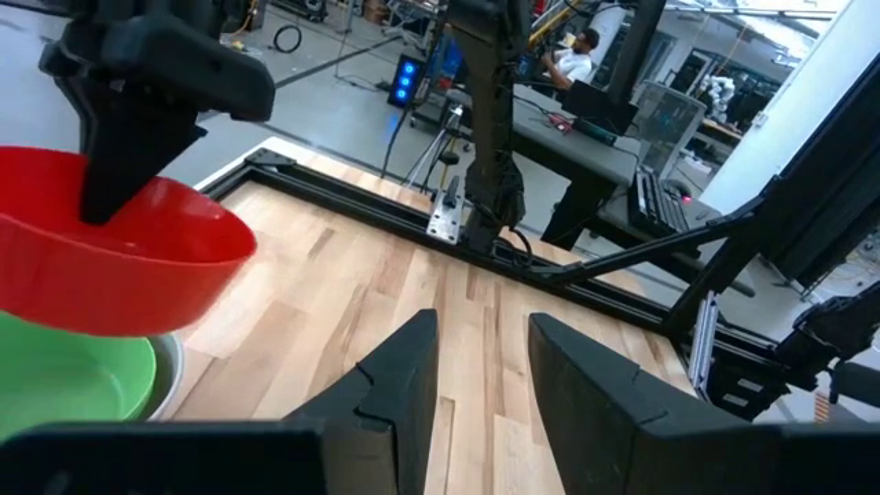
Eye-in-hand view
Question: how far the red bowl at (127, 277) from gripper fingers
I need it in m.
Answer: 0.139 m.

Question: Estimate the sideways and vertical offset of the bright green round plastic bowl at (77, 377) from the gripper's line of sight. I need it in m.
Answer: Left by 0.277 m; down by 0.140 m.

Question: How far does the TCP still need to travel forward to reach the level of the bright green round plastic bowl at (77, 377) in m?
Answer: 0.172 m.

